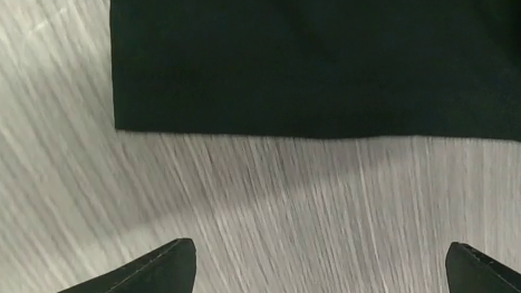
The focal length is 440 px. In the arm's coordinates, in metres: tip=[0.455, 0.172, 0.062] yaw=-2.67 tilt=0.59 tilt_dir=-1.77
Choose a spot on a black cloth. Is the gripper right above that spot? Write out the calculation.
Black cloth: at (311, 35)
Going straight down, the gripper lands at: (280, 201)
Offset right in the picture ≈ 0.014 m
Offset up in the picture ≈ 0.067 m
Picture right, in the arm's axes = (cos(yaw), sin(yaw)) = (cos(-2.67), sin(-2.67)) = (-0.891, -0.454)
Picture up, in the arm's axes = (-sin(yaw), cos(yaw)) = (0.454, -0.891)
Move = offset right · picture right + offset up · picture up = 0.014 · (-0.891, -0.454) + 0.067 · (0.454, -0.891) = (0.018, -0.066) m
Target = tip + move = (0.455, 0.172) + (0.018, -0.066) = (0.473, 0.106) m
Length of the move = √(0.018² + (-0.066)²) = 0.068 m
Lined up (within 0.02 m)? 0.068 ≥ 0.02, so no
